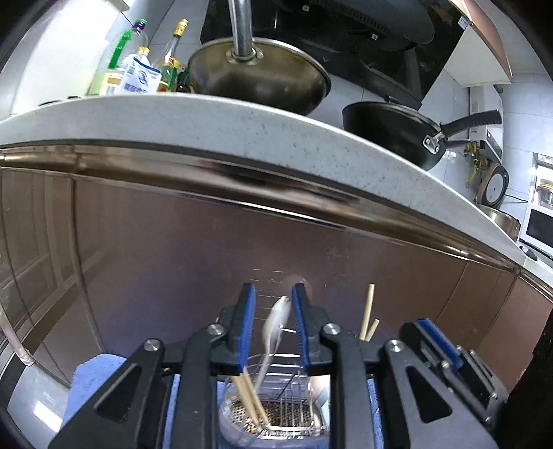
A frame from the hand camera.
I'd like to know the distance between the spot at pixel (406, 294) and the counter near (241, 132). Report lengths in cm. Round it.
about 27 centimetres
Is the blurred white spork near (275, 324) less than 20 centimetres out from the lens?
yes
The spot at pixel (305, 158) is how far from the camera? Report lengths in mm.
about 157 millimetres
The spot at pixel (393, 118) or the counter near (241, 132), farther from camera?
the spot at pixel (393, 118)
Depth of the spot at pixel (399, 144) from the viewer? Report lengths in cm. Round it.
about 40 centimetres
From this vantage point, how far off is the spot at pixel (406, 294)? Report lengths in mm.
about 235 millimetres
